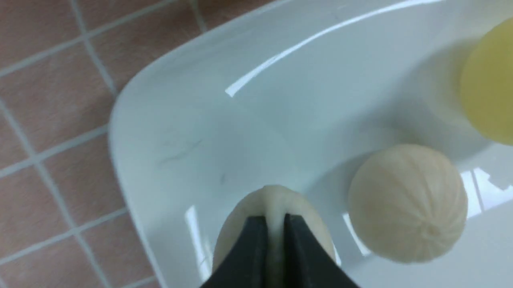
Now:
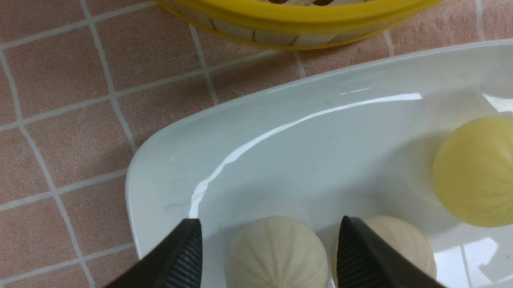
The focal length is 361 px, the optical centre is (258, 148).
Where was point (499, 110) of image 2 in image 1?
out of view
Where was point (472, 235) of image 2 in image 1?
[506, 156]
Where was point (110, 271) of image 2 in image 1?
[110, 239]
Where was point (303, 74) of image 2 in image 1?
out of view
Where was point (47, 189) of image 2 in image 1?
[26, 156]
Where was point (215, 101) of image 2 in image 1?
[203, 30]
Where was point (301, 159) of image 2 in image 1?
[311, 89]
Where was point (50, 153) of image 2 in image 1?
[23, 114]
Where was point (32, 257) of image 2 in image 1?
[21, 234]
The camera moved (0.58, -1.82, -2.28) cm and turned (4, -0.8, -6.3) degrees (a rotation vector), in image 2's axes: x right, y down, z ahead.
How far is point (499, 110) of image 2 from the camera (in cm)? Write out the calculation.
Same point in image 1: out of view, so can't triangulate
Depth by eye: about 18.7 cm
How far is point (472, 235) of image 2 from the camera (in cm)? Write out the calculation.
Same point in image 1: (506, 156)
Lens distortion: small
Without the rotation = (506, 156) rotated by (-4, 0.8, 6.3) degrees = (511, 209)
Disparity in x = 511 - 472 = 39 px
Pixels from centre = 511 - 258 = 253 px
Depth = (focal length * move right - pixels from centre * move ahead) / disparity = (361 * 0.58 - 253 * (-2.28)) / 39 = (209.38 - (-576.84)) / 39 = 786.22 / 39 = 20.2 cm
